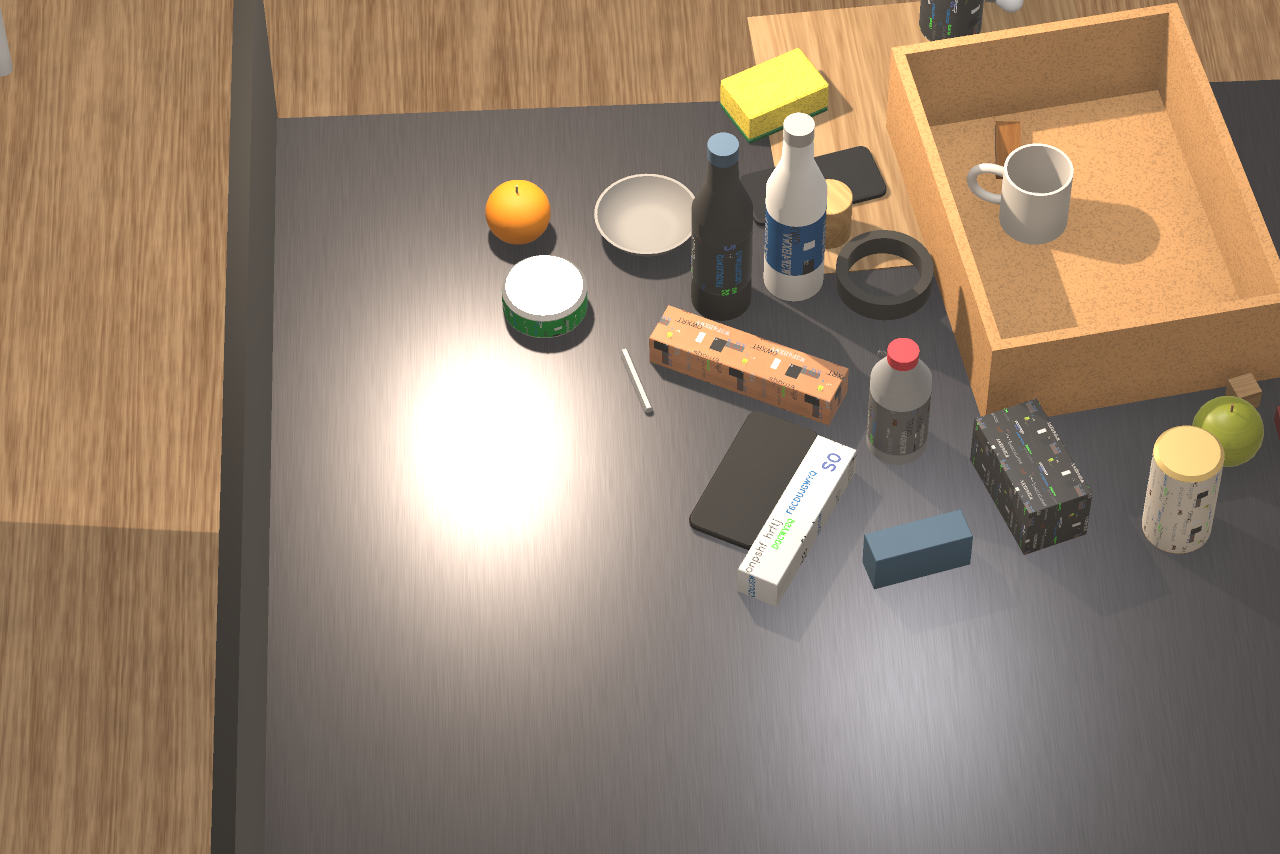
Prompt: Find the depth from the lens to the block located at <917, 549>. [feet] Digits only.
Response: 11.8

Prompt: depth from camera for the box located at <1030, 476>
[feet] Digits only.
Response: 11.9

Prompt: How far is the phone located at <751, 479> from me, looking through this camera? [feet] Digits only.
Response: 12.2

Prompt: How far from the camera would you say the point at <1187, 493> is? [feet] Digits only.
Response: 11.7

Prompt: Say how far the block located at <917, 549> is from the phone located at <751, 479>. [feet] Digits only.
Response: 0.6

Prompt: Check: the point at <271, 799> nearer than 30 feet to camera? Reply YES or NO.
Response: YES

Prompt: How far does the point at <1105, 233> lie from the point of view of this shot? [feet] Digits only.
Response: 12.8

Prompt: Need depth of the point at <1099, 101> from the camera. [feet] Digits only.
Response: 13.1

